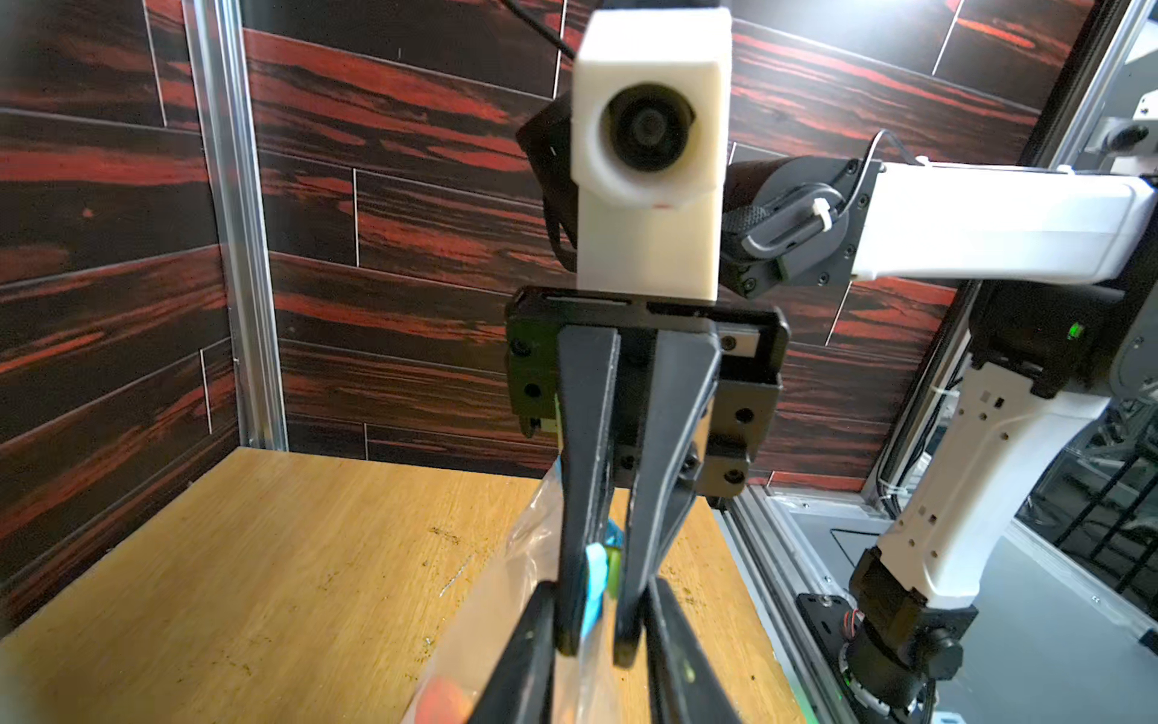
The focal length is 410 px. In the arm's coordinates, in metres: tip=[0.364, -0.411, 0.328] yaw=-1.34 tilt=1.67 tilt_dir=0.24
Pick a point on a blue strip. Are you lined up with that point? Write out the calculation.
Blue strip: pixel (593, 584)
Where the gripper would land, going straight down: (593, 595)
Offset right in the image: about 0.000 m
Offset up in the image: about 0.002 m
Image right, in the arm's axes = (cos(yaw), sin(yaw)) = (cos(-1.34), sin(-1.34)) = (0.229, -0.973)
Image up, in the arm's axes = (-sin(yaw), cos(yaw)) = (0.973, 0.229)
Move = offset right * image right + offset up * image up = 0.000 * (0.229, -0.973) + 0.002 * (0.973, 0.229) = (0.002, 0.000) m
Goal = tip + move = (0.364, -0.411) + (0.002, 0.000) = (0.366, -0.411) m
Distance to move = sqrt(0.002^2 + 0.000^2) = 0.002 m
Lined up (within 0.02 m)? 0.002 < 0.02, so yes
